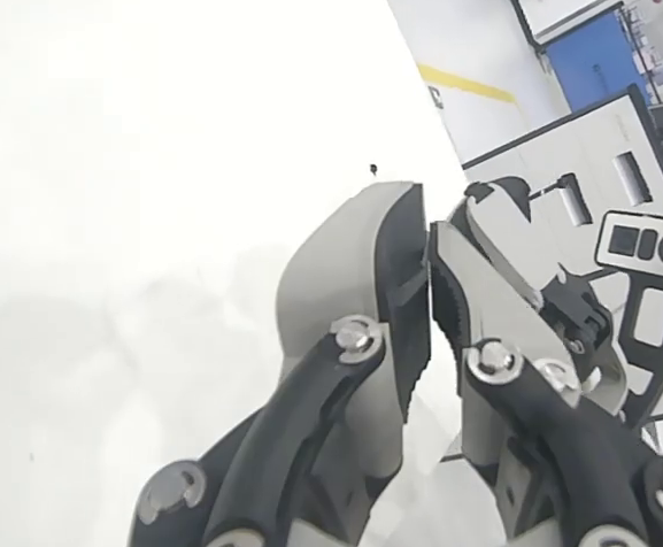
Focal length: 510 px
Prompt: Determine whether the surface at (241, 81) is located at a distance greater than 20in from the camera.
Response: no

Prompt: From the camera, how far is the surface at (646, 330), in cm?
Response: The range from the camera to the surface at (646, 330) is 25.8cm.

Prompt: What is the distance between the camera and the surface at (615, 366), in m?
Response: The surface at (615, 366) is at a depth of 0.210m.

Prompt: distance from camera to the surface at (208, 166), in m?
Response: The surface at (208, 166) sits 0.300m from the camera.

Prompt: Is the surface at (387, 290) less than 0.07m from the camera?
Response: no

